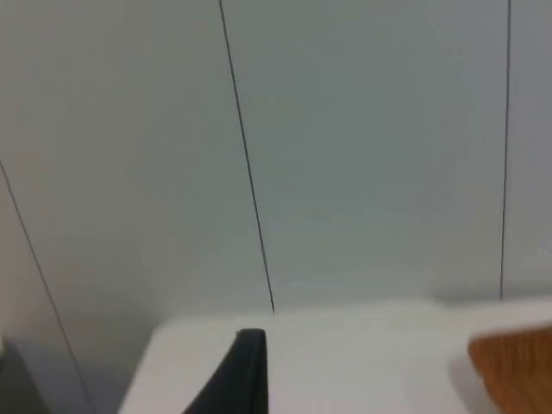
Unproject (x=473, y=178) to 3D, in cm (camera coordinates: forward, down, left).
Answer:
(85.5, -6.1, -31.3)

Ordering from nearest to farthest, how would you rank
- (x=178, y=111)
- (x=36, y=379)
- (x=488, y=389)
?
1. (x=488, y=389)
2. (x=178, y=111)
3. (x=36, y=379)

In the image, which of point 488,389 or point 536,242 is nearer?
point 488,389

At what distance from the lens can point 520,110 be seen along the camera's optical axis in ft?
2.66

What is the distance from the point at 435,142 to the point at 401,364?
0.35 meters

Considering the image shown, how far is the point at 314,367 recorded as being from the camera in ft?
2.72

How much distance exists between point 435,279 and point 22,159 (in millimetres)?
714

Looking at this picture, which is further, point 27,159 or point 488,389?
point 27,159

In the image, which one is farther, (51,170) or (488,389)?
(51,170)

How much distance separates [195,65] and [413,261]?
485 millimetres

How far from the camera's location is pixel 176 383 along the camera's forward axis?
2.724 feet

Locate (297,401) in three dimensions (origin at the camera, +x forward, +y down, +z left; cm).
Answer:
(76.1, 26.4, -2.7)

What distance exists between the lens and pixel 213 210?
0.88m

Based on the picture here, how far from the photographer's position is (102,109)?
0.81 meters

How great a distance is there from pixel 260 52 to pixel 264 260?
0.35m

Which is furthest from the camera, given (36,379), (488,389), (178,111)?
(36,379)

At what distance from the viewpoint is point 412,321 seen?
92.0 centimetres

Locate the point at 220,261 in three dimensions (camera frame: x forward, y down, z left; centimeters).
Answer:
(91.6, 7.8, 10.2)

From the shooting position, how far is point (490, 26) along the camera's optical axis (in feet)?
2.51

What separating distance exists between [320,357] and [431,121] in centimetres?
41.1

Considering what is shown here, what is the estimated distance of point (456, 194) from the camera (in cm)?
86.7

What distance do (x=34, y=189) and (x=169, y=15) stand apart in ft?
1.17

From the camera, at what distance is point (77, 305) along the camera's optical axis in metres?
0.95
